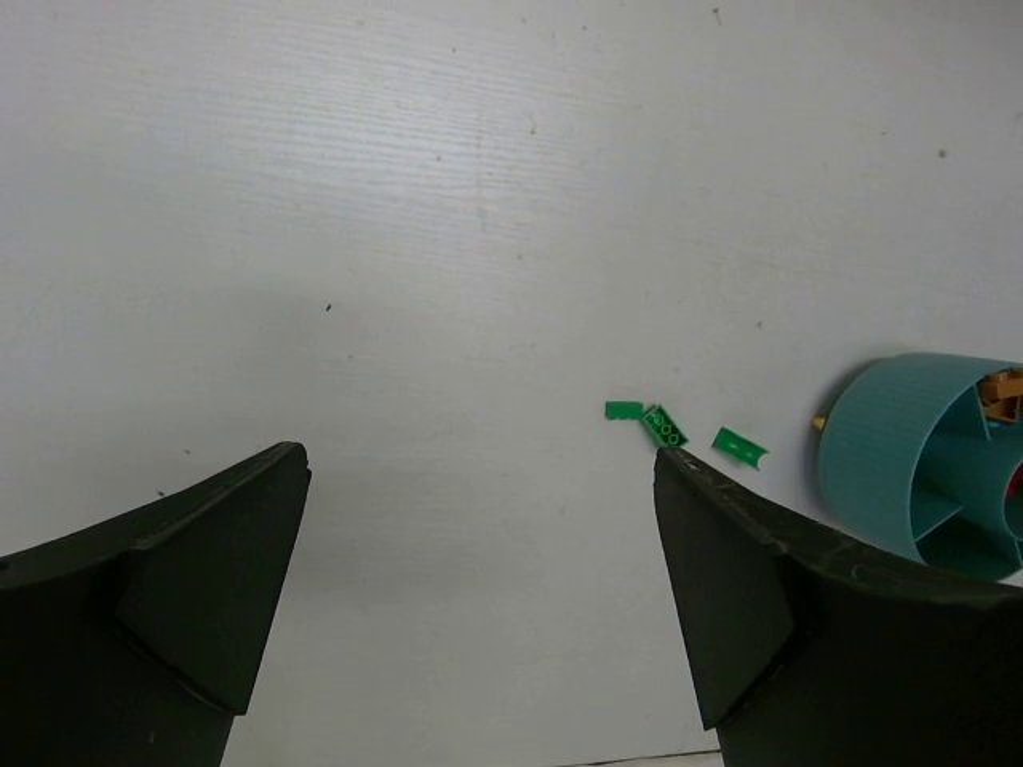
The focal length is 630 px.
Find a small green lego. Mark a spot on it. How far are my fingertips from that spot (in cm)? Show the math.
Where the fingertips would meet: pixel (476, 460), depth ~ 14.9 cm
Small green lego: pixel (729, 443), depth ~ 44.0 cm
Ahead = object depth - fingertip depth = 44.0 - 14.9 = 29.1 cm
Right of the fingertips ~ 16.7 cm
Down from the fingertips ~ 2.1 cm
Total distance = sqrt(ahead**2 + right**2 + down**2) = sqrt(29.1**2 + 16.7**2 + 2.1**2) = 33.6 cm
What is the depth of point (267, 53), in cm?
32.6
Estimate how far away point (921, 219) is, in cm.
45.6
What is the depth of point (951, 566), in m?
0.430
